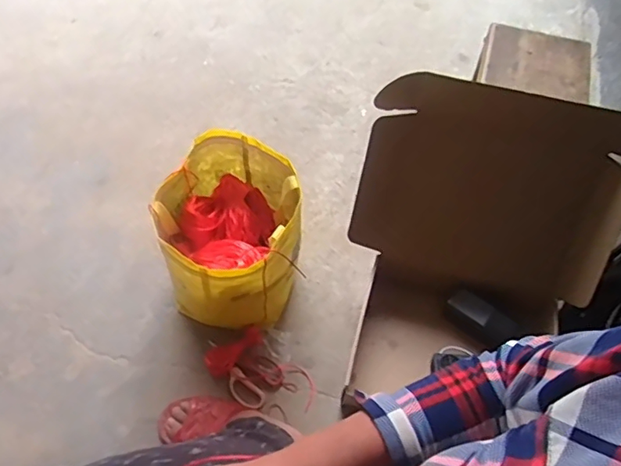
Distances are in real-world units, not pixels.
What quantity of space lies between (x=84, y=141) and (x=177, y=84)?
10.24 inches

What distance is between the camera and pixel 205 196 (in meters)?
0.935

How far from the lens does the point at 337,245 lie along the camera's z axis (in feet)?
3.508

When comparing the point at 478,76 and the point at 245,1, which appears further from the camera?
the point at 245,1

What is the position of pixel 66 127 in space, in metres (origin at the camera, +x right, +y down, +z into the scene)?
(-0.546, -0.238, 1.196)

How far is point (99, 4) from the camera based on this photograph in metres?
1.433

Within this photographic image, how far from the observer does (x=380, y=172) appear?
946mm

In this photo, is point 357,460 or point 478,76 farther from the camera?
point 478,76

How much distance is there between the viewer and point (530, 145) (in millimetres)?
861

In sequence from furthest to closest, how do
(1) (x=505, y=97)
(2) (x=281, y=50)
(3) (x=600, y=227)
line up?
(2) (x=281, y=50)
(3) (x=600, y=227)
(1) (x=505, y=97)

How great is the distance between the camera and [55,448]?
0.841m

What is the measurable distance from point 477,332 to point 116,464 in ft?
2.001

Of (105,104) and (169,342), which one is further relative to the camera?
(105,104)

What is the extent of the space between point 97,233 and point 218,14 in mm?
703

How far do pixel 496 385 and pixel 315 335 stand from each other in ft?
1.801

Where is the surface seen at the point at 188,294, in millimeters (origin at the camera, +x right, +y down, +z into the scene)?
(-194, 98, 853)

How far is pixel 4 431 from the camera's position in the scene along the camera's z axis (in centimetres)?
85.5

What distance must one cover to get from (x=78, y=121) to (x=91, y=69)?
16.0cm

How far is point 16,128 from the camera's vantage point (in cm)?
119.3

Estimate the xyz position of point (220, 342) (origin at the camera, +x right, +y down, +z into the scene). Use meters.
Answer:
(-0.158, 0.193, 0.939)

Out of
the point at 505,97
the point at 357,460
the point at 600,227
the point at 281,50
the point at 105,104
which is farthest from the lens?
the point at 281,50

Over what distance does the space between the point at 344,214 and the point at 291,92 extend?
1.232ft

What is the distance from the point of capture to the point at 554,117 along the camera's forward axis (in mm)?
802
